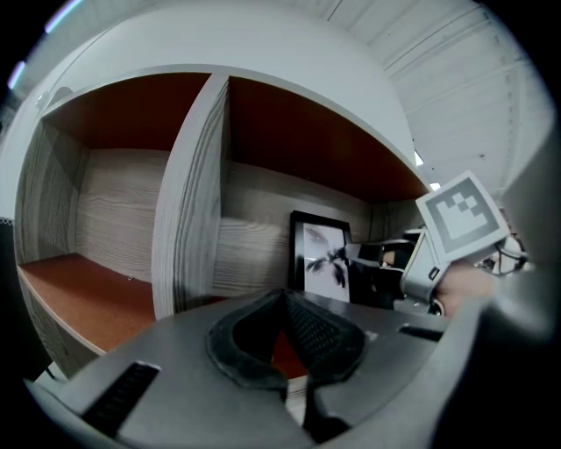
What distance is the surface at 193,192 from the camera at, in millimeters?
Close to 63 mm.
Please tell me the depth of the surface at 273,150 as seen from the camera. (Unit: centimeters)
Close to 14.2 cm.
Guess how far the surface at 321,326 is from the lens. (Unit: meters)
Depth: 0.060 m.
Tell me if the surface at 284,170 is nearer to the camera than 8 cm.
no
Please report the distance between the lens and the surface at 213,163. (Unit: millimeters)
Around 87 mm.
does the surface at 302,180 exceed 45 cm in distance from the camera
no
